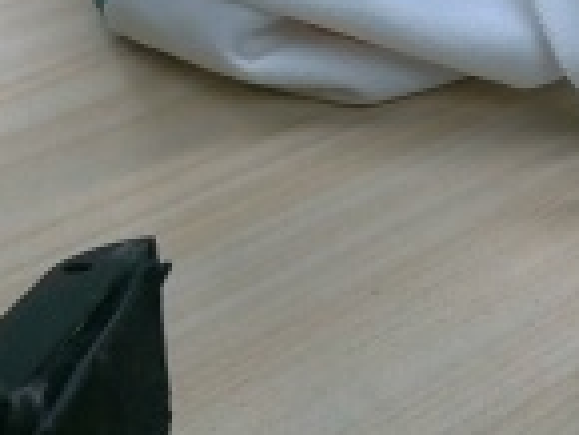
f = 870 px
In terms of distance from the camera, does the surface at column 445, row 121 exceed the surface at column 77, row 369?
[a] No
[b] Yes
[b]
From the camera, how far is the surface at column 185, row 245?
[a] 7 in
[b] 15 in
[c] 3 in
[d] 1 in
[a]
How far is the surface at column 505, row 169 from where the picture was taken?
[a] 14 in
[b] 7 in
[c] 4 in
[b]
